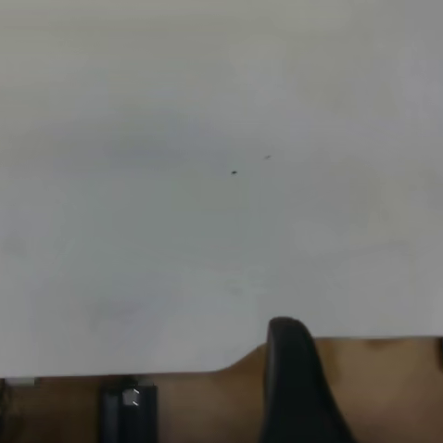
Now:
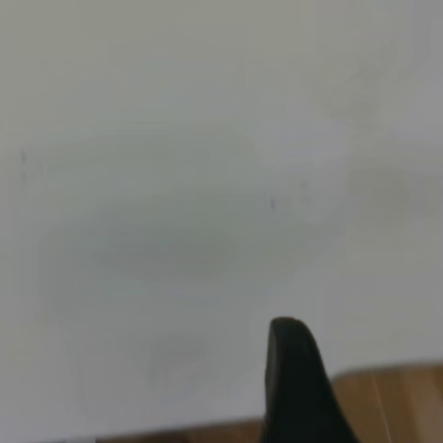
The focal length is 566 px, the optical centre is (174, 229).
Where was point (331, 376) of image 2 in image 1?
[259, 343]
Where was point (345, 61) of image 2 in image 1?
[326, 26]
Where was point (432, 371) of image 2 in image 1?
[351, 347]
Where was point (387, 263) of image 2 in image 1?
[330, 242]
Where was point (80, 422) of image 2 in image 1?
[16, 361]
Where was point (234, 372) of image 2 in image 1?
[171, 329]
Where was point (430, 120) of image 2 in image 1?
[397, 102]
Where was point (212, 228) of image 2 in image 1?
[168, 185]
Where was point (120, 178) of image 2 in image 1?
[81, 120]
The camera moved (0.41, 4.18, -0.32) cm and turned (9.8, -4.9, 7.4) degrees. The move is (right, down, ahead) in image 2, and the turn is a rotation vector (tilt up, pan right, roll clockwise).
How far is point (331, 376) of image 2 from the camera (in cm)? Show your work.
In image 1: (259, 343)
Lens distortion: small
Corrected for the turn = (259, 343) rotated by (-9.8, 4.9, -7.4) degrees = (336, 435)
Shift in y = 435 - 376 = 59 px
Pixels from centre = 435 - 229 = 206 px
Depth = (focal length × move down - pixels from centre × move ahead) / shift = (566 × 4.18 - 206 × (-0.32)) / 59 = (2365.88 - (-65.92)) / 59 = 2431.8 / 59 = 41.2 cm
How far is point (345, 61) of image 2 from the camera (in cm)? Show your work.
In image 1: (326, 26)
Lens distortion: small
Corrected for the turn = (326, 26) rotated by (-9.8, 4.9, -7.4) degrees = (350, 106)
Shift in y = 106 - 61 = 45 px
Pixels from centre = 106 - 229 = -123 px
Depth = (focal length × move down - pixels from centre × move ahead) / shift = (566 × 4.18 - (-123) × (-0.32)) / 45 = (2365.88 - 39.36) / 45 = 2326.52 / 45 = 51.7 cm
